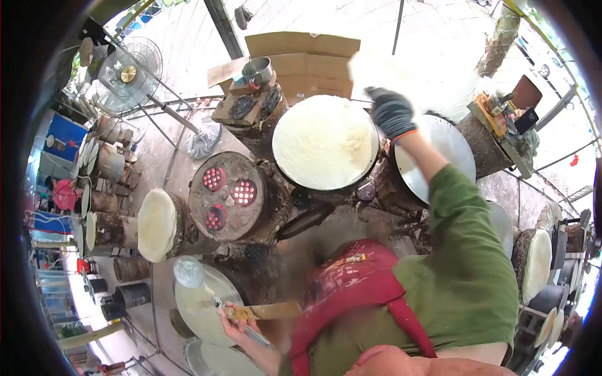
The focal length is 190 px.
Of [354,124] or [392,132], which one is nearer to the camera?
[392,132]

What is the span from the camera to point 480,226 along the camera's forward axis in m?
0.229

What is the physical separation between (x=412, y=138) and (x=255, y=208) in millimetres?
558

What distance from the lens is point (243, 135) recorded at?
859mm

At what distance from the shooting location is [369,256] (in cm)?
60.0

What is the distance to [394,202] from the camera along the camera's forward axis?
905mm

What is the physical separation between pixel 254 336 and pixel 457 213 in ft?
1.588

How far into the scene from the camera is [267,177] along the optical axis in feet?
2.542

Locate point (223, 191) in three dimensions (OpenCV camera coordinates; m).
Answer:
(-0.354, -0.033, 0.698)

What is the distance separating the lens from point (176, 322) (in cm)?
99.8

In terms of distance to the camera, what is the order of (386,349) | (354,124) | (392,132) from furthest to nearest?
(354,124) → (392,132) → (386,349)

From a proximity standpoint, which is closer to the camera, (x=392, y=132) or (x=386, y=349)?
(x=386, y=349)

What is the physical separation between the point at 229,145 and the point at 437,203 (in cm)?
167.8

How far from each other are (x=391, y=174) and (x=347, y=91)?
1.045 m

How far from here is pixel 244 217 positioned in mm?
678

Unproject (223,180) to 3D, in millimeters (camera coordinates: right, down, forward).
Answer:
(-367, -80, 715)

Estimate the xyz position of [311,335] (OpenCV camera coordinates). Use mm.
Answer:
(-4, 215, 253)

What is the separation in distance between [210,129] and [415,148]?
177.5cm

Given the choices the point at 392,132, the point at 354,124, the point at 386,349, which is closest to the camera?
the point at 386,349

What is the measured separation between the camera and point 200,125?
1.560 m

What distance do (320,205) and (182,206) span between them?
0.778 m

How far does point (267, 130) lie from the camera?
86.5 centimetres
